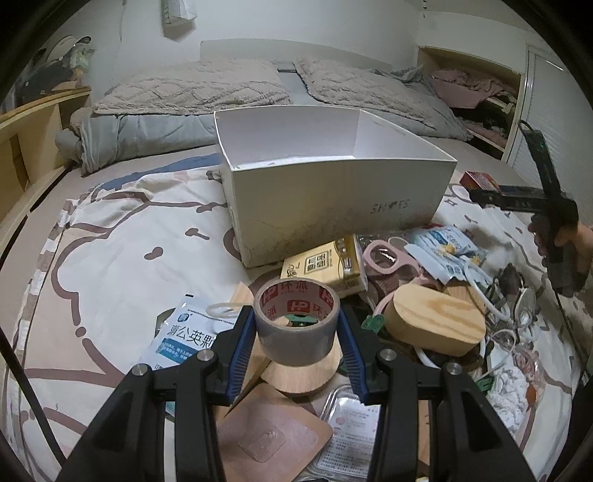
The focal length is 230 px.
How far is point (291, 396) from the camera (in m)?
0.140
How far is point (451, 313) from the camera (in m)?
0.142
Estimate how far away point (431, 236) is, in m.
0.274
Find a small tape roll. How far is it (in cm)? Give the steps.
Position in the image: (287, 345)
Edge pixels: (256, 322), (337, 322)
Size in the image = 337 - 256 = 81 px
Actual size: about 3.9 cm
Distance from the camera = focal length * actual size / size in the image = 230 * 3.9 / 81 = 11.1 cm
